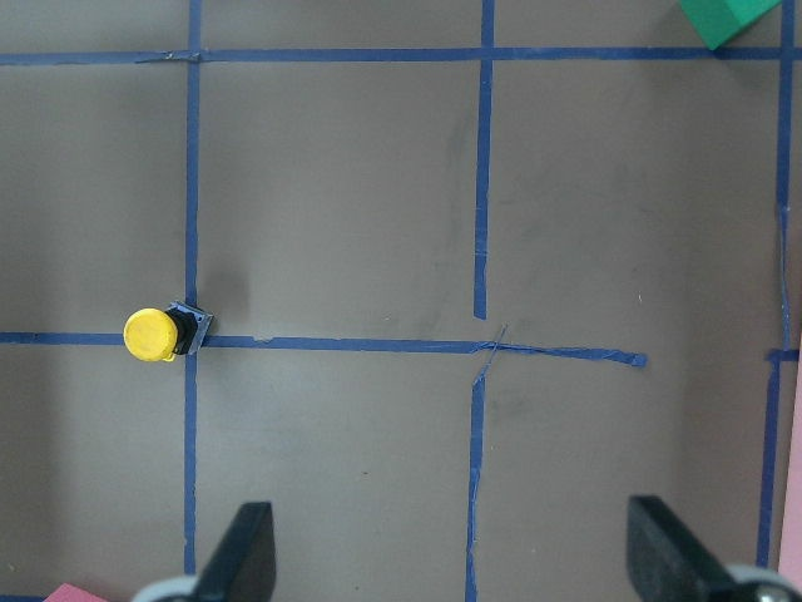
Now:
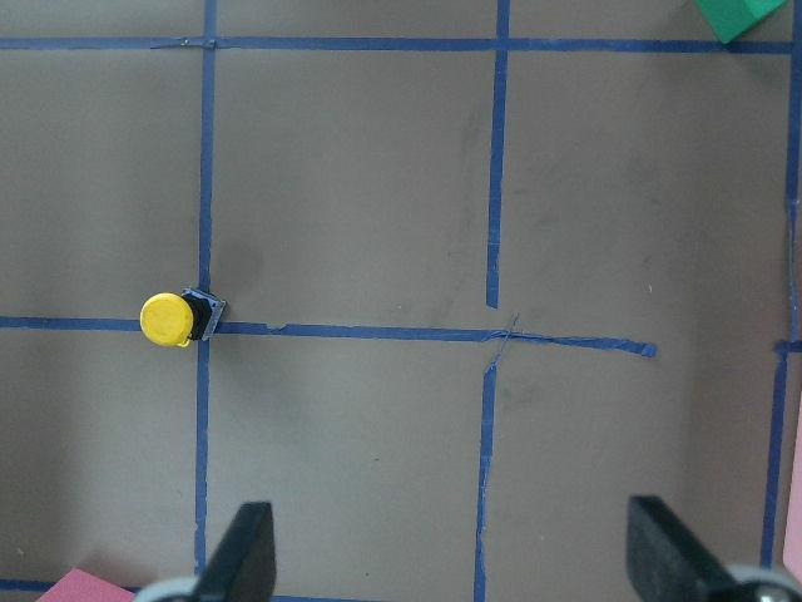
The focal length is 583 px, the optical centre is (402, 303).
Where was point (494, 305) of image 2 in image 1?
[482, 316]
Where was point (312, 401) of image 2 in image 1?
[300, 415]
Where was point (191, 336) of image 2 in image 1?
[176, 351]
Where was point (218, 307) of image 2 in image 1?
[204, 321]
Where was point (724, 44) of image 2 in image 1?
[712, 50]
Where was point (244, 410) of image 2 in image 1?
[233, 424]
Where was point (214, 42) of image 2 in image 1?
[199, 55]
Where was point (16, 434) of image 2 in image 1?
[5, 450]
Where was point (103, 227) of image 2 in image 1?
[90, 242]
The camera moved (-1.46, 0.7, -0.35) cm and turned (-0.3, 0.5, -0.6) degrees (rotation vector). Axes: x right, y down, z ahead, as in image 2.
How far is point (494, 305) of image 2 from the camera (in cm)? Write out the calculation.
Match in image 1: (482, 316)
Lens distortion: small
With the camera's turn undone = (482, 316) rotated by (0.3, -0.5, 0.6) degrees = (477, 314)
Shift in x = 477 - 494 = -17 px
Pixels from centre = 477 - 402 = 75 px
Depth = (focal length * move right - pixels from centre * move ahead) / shift = (583 * (-1.46) - 75 * (-0.35)) / (-17) = (-851.18 - (-26.25)) / (-17) = -824.93 / (-17) = 48.5 cm
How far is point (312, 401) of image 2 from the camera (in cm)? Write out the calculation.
Match in image 1: (300, 415)
Lens distortion: small
With the camera's turn undone = (300, 415) rotated by (0.3, -0.5, 0.6) degrees = (294, 411)
Shift in x = 294 - 312 = -18 px
Pixels from centre = 294 - 402 = -108 px
Depth = (focal length * move right - pixels from centre * move ahead) / shift = (583 * (-1.46) - (-108) * (-0.35)) / (-18) = (-851.18 - 37.8) / (-18) = -888.98 / (-18) = 49.4 cm
